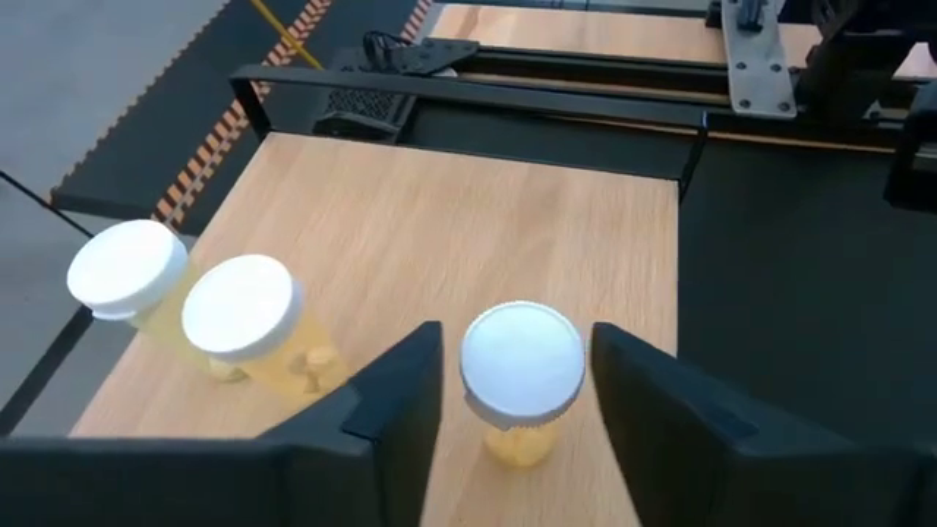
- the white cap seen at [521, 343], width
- Approximately 2.6 cm.
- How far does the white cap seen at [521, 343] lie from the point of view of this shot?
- About 10.3 cm.
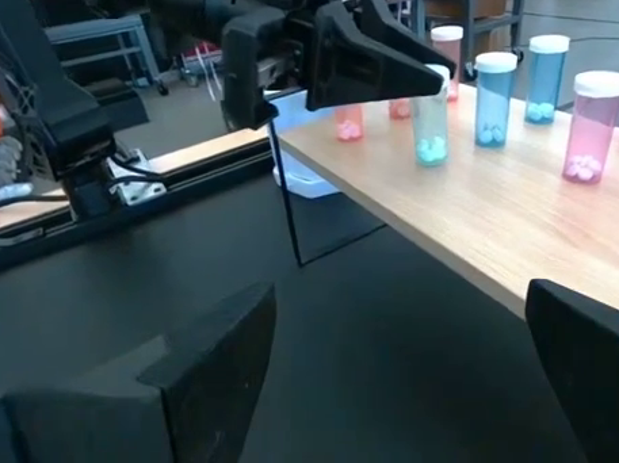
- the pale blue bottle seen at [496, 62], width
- Approximately 2.2 cm.
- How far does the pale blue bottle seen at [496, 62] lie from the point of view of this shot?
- About 28.9 cm.
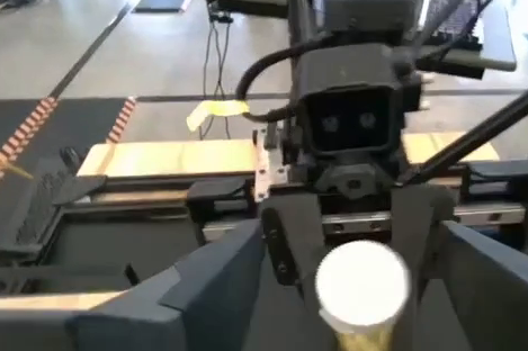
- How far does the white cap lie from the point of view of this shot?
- About 10.6 cm.
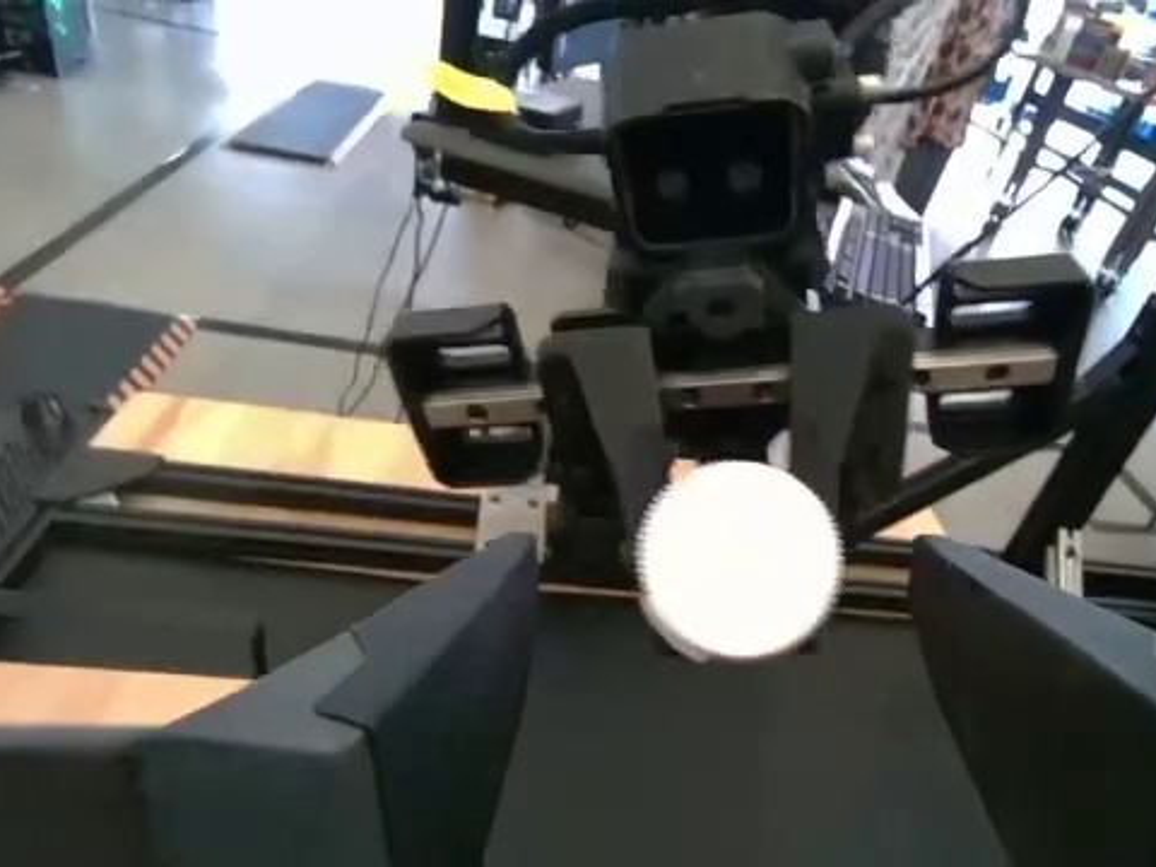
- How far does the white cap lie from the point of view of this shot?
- About 9.6 cm.
